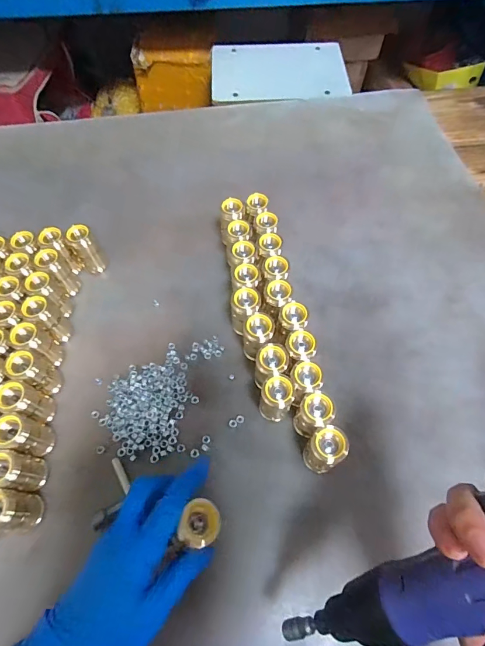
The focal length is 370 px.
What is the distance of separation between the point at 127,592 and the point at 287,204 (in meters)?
0.478

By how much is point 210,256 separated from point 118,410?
221mm

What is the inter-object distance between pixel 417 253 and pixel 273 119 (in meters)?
0.333

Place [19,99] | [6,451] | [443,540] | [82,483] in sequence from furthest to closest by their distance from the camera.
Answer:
[19,99] → [82,483] → [6,451] → [443,540]

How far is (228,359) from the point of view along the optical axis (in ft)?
1.368

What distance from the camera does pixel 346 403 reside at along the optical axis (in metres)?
0.395

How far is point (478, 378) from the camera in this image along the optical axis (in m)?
0.402

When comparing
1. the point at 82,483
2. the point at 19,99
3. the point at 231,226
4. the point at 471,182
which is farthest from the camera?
the point at 19,99

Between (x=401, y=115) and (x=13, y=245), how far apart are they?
612mm

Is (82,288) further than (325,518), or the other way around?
(82,288)

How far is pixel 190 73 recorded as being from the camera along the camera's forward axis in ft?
3.589

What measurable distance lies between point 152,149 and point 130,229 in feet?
0.580

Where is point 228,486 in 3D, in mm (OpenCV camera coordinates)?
(-14, 159, 358)

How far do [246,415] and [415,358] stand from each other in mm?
203

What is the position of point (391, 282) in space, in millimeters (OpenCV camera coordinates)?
(189, -52, 467)

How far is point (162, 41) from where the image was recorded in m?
1.145

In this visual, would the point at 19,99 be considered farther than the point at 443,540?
Yes

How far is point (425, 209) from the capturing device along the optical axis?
524mm

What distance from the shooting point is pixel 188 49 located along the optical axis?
1.140 metres

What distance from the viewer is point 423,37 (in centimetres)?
132.2

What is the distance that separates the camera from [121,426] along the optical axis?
1.251 feet

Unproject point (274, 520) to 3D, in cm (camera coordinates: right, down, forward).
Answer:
(3.0, 18.5, 34.3)

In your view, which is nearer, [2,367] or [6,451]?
[6,451]
